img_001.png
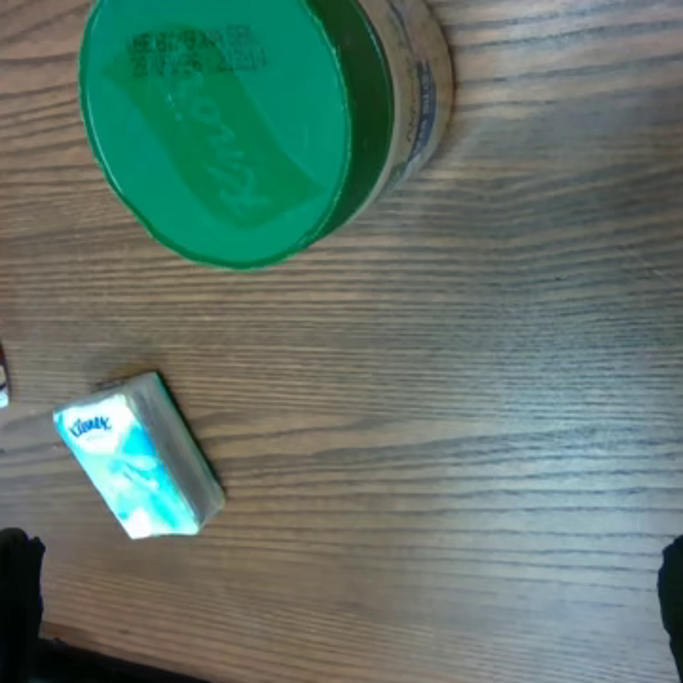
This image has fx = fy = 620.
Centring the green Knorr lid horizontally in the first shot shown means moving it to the right.
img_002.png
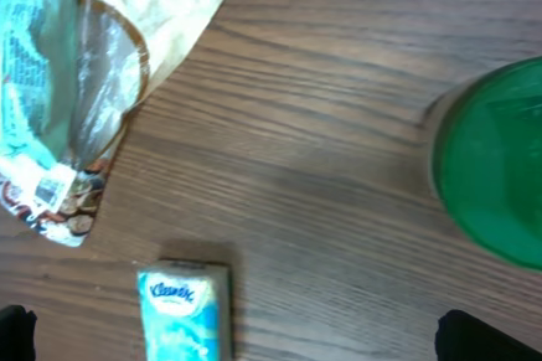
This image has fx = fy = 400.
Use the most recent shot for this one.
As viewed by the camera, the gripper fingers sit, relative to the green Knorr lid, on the left.
